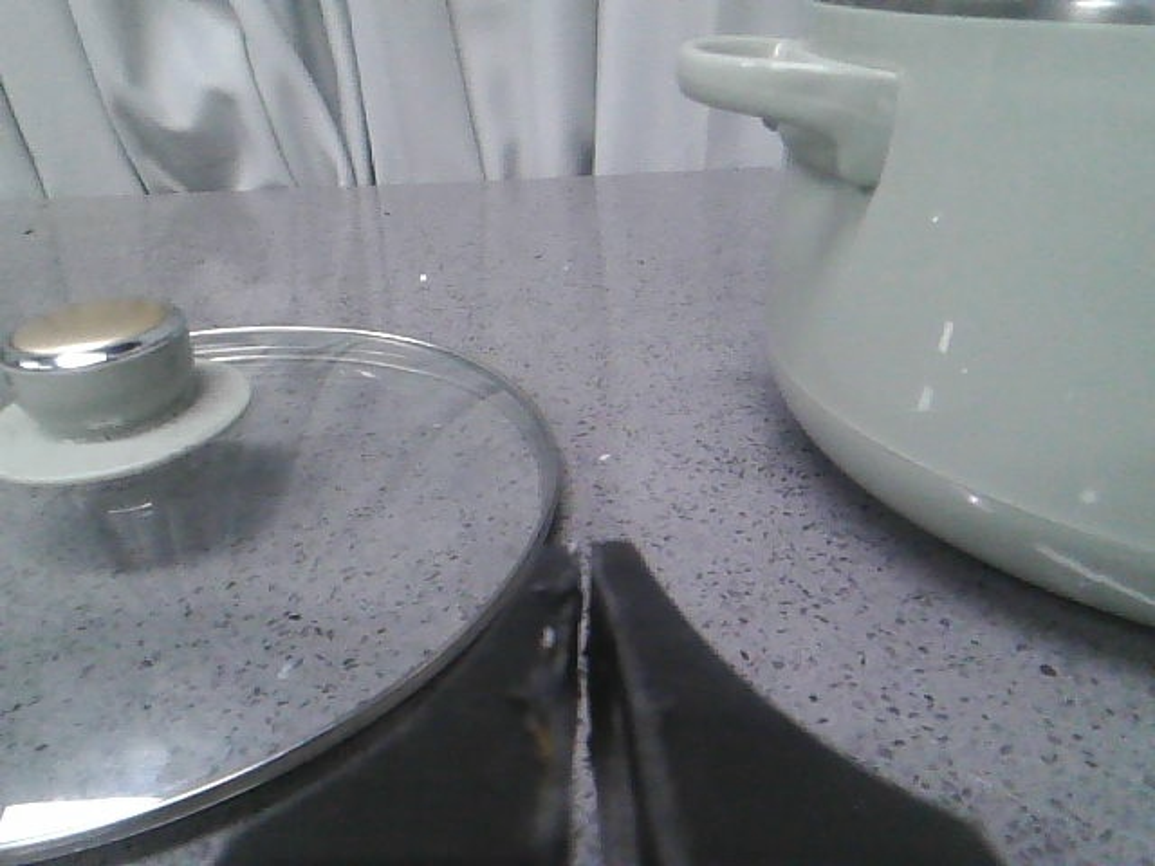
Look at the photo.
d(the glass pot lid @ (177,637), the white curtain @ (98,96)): 49.6 cm
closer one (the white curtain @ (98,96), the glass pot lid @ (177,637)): the glass pot lid
